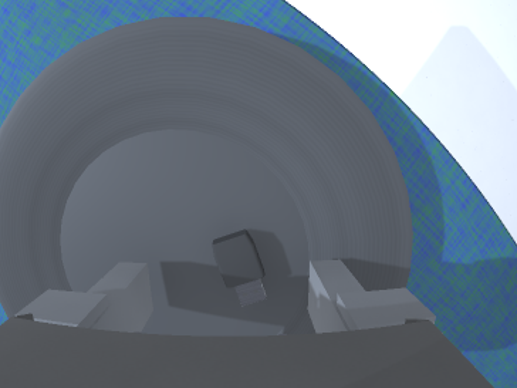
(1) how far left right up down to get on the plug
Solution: 0.2 inches right, 0.4 inches up
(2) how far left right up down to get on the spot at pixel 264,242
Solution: 0.6 inches right, 0.7 inches up
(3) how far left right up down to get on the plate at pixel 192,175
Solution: 0.6 inches left, 1.9 inches up
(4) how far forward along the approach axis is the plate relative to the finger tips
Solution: 0.4 inches
